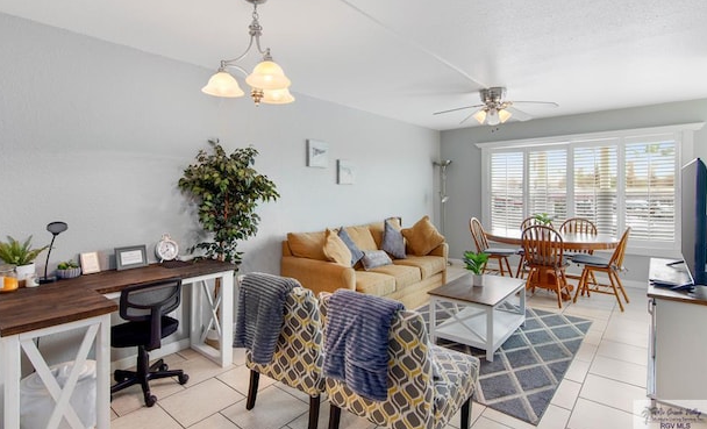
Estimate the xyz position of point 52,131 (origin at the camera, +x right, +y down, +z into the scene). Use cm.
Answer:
(-208, -57, 246)

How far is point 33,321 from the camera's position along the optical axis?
1637mm

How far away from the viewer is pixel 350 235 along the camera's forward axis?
4597 mm

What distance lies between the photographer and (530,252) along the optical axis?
4517mm

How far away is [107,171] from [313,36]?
6.07 feet

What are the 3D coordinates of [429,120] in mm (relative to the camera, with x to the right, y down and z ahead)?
(1221, -1514, 5820)

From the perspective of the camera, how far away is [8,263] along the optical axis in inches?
86.0

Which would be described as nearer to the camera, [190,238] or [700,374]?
[700,374]

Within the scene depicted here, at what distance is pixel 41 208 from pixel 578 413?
3.77m

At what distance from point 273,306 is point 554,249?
12.1 feet

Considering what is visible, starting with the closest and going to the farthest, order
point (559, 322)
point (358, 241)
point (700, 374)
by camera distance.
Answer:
point (700, 374), point (559, 322), point (358, 241)

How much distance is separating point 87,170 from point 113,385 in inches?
61.3

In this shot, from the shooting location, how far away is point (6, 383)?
1.59 m

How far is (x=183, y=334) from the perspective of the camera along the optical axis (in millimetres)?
3229

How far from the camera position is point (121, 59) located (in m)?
2.76

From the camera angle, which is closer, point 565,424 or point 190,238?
point 565,424

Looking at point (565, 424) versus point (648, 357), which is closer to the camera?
point (565, 424)

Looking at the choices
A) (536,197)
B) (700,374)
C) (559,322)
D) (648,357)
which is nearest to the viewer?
(700,374)

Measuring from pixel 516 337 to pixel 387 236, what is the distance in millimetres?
2060

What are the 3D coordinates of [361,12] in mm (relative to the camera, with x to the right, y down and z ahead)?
(46, -1268, 2263)

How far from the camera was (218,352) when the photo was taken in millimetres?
3056

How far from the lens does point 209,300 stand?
312cm

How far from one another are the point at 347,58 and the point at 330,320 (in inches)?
88.6
